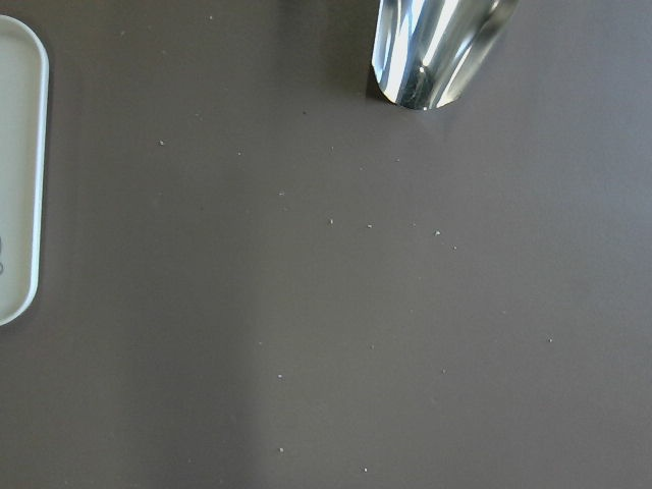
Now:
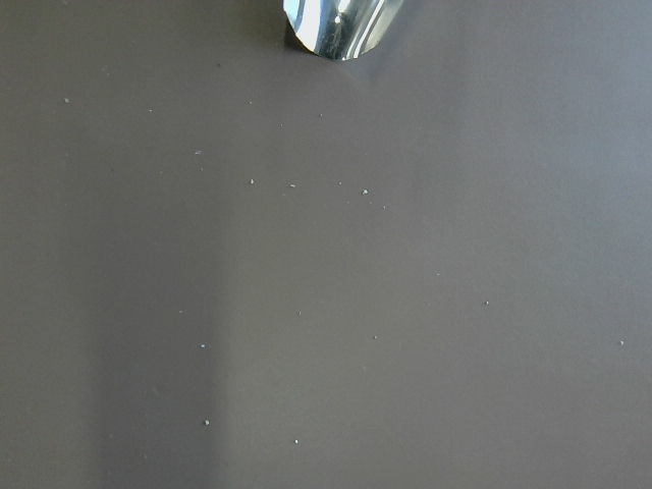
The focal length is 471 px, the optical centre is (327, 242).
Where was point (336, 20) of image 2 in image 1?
[418, 73]
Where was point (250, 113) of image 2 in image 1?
[331, 157]
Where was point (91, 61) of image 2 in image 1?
[185, 106]
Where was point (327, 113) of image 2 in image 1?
[404, 158]
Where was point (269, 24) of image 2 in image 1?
[352, 75]
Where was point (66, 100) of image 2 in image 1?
[161, 142]
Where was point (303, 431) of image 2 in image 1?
[373, 459]
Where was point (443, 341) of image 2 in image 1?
[508, 376]
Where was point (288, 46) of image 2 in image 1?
[370, 96]
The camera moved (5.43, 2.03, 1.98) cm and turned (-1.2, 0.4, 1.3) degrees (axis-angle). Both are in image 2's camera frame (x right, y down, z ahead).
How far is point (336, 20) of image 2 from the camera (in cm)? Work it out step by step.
Match in image 1: (418, 73)
Lens distortion: small
With the camera's turn undone = (418, 73) rotated by (1.2, -0.4, -1.3) degrees = (411, 60)
Disparity in x = 411 − 336 = 75 px
Pixels from centre = 411 − 327 = 84 px
Depth = (focal length × move right − pixels from centre × move ahead) ÷ disparity = (471 × 5.43 − 84 × 1.98) ÷ 75 = (2557.53 − 166.32) ÷ 75 = 2391.21 ÷ 75 = 31.9 cm
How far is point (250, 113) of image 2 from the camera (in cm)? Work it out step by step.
Match in image 1: (331, 157)
Lens distortion: small
With the camera's turn undone = (331, 157) rotated by (1.2, -0.4, -1.3) degrees = (326, 147)
Disparity in x = 326 − 250 = 76 px
Pixels from centre = 326 − 327 = -1 px
Depth = (focal length × move right − pixels from centre × move ahead) ÷ disparity = (471 × 5.43 − (-1) × 1.98) ÷ 76 = (2557.53 − (-1.98)) ÷ 76 = 2559.51 ÷ 76 = 33.7 cm
